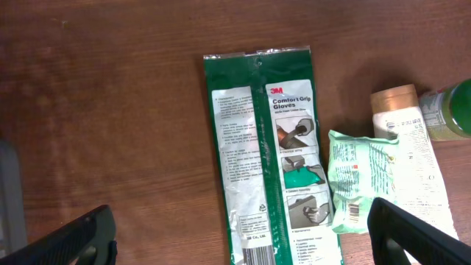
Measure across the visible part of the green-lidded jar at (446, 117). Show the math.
Actual span ≈ 6.0 cm
Edges: (445, 89), (447, 139)
Apparent span = √((447 − 445)² + (139 − 89)²) = 50 px
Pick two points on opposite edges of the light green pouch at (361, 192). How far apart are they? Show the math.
Actual span ≈ 11.3 cm
Edges: (360, 233), (364, 137)
Apparent span = √((364 − 360)² + (233 − 137)²) = 96 px
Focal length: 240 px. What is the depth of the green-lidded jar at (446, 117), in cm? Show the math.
Depth = focal length × actual span ÷ apparent span = 240 × 6.0 ÷ 50 = 28.8 cm
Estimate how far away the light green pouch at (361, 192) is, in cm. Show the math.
Depth = focal length × actual span ÷ apparent span = 240 × 11.3 ÷ 96 = 28.2 cm
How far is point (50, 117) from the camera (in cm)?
30.6
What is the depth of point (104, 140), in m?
0.31
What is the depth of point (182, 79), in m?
0.32
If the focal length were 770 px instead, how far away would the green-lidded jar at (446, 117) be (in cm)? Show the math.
Depth = focal length × actual span ÷ apparent span = 770 × 6.0 ÷ 50 = 92.4 cm
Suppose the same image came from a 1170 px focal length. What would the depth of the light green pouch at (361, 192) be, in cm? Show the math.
Depth = focal length × actual span ÷ apparent span = 1170 × 11.3 ÷ 96 = 137.7 cm
